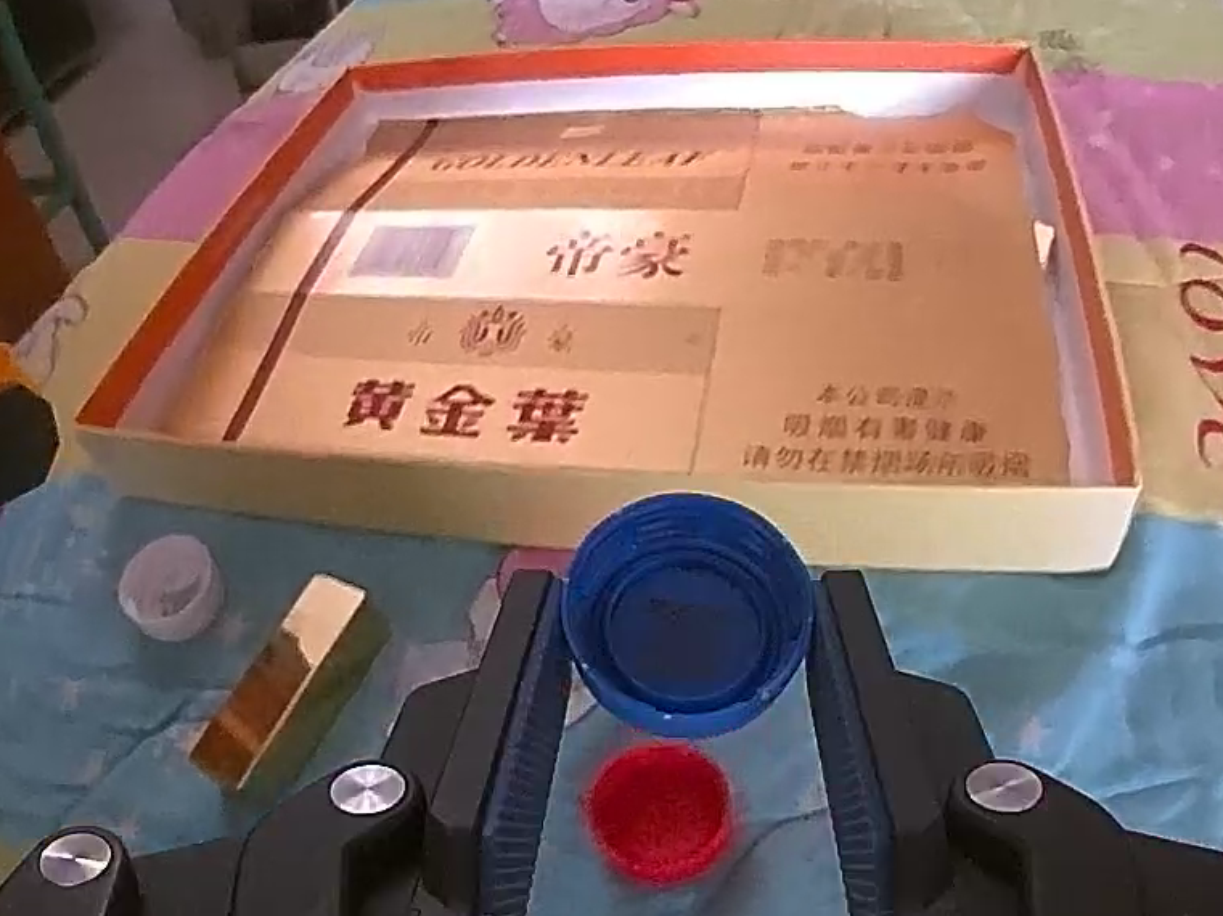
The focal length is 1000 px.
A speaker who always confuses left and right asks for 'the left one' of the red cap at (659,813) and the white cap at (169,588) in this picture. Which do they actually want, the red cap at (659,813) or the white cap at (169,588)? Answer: The red cap
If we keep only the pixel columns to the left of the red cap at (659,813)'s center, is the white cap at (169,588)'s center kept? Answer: Yes
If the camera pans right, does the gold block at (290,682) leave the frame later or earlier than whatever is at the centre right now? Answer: Earlier
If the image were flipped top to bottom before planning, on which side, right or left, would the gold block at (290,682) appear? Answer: Left
